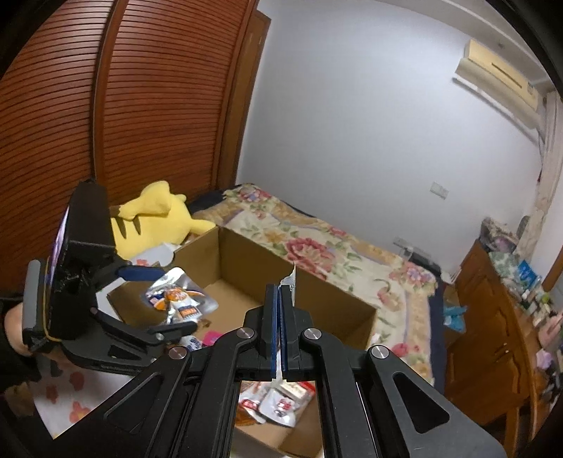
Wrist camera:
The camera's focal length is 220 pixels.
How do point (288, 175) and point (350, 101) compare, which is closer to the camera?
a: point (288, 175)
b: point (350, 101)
b
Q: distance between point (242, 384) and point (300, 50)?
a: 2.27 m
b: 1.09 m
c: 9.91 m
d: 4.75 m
a
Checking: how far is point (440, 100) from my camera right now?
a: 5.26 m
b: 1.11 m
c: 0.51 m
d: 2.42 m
b
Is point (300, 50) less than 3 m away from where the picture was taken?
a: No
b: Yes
b
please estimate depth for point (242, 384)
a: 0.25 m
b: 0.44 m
a
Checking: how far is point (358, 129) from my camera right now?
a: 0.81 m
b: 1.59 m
b
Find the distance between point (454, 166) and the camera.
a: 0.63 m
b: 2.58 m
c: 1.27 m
c
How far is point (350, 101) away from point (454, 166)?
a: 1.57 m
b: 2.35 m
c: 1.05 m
c
